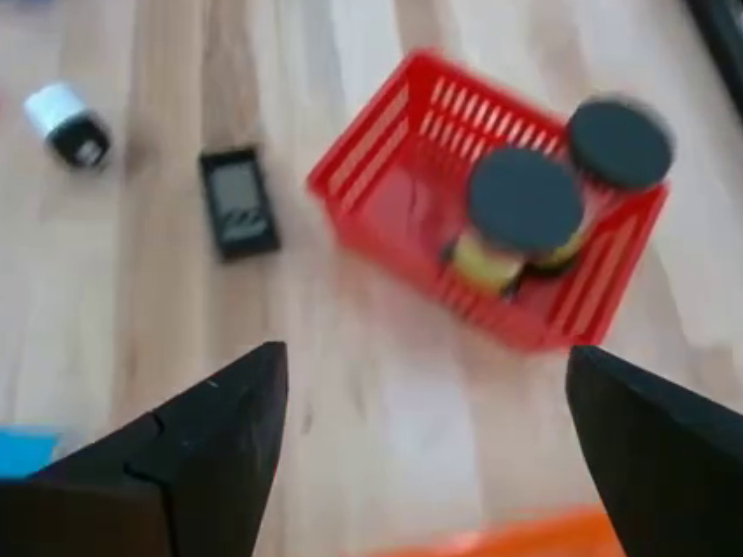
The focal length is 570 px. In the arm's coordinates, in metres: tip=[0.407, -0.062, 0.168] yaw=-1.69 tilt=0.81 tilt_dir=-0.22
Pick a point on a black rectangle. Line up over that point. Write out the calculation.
Black rectangle: pixel (240, 212)
Where the gripper would land: (359, 470)
Offset right in the picture: about -0.068 m
Offset up in the picture: about 0.129 m
Picture right, in the arm's axes = (cos(yaw), sin(yaw)) = (cos(-1.69), sin(-1.69)) = (-0.119, -0.993)
Picture up, in the arm's axes = (-sin(yaw), cos(yaw)) = (0.993, -0.119)
Move = offset right * picture right + offset up * picture up = -0.068 * (-0.119, -0.993) + 0.129 * (0.993, -0.119) = (0.136, 0.052) m
Goal = tip + move = (0.407, -0.062) + (0.136, 0.052) = (0.543, -0.010) m
Length of the move = sqrt(0.136^2 + 0.052^2) = 0.146 m
Lined up before the move (within 0.02 m)? 0.146 >= 0.02, so no
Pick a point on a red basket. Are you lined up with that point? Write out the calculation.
Red basket: pixel (438, 118)
Where the gripper would land: (359, 470)
Offset right in the picture: about 0.041 m
Offset up in the picture: about 0.193 m
Picture right, in the arm's axes = (cos(yaw), sin(yaw)) = (cos(-1.69), sin(-1.69)) = (-0.119, -0.993)
Picture up, in the arm's axes = (-sin(yaw), cos(yaw)) = (0.993, -0.119)
Move = offset right * picture right + offset up * picture up = 0.041 * (-0.119, -0.993) + 0.193 * (0.993, -0.119) = (0.187, -0.064) m
Goal = tip + move = (0.407, -0.062) + (0.187, -0.064) = (0.594, -0.126) m
Length of the move = sqrt(0.187^2 + (-0.064)^2) = 0.198 m
Lined up (within 0.02 m)? 0.198 >= 0.02, so no
